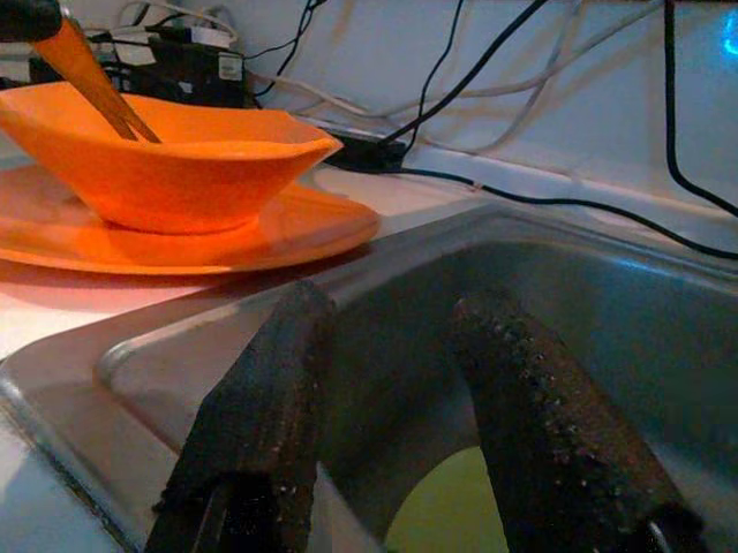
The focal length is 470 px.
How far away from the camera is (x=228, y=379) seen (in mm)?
71

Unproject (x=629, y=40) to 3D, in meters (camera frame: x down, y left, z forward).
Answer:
(-0.200, -0.229, 0.400)

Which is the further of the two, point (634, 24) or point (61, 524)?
point (634, 24)

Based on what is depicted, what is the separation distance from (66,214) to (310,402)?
25.0cm

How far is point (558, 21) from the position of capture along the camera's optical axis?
42.5 centimetres

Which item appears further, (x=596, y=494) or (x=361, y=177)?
(x=361, y=177)

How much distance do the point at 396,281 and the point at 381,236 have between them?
0.07 m

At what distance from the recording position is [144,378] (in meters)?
0.15

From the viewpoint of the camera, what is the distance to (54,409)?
128mm

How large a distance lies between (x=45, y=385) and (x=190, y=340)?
0.05 metres

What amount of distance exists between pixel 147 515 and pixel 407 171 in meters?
0.47

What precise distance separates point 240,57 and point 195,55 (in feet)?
0.21

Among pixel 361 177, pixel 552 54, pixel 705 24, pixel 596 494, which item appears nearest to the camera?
pixel 596 494

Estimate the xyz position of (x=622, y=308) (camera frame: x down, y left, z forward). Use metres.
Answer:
(0.033, -0.211, 0.379)

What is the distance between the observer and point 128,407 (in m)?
0.13

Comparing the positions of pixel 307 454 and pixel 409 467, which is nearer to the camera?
pixel 307 454

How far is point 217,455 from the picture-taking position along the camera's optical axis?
0.197 feet

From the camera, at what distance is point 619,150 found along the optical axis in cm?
43.8

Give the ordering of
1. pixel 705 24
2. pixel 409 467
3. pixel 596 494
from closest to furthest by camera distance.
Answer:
pixel 596 494 → pixel 409 467 → pixel 705 24

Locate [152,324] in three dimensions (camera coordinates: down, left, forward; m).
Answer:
(0.021, 0.083, 0.175)

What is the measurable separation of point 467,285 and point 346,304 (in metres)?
0.15

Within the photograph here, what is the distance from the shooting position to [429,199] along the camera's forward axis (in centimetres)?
45.8

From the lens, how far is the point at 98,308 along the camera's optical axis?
0.611 feet
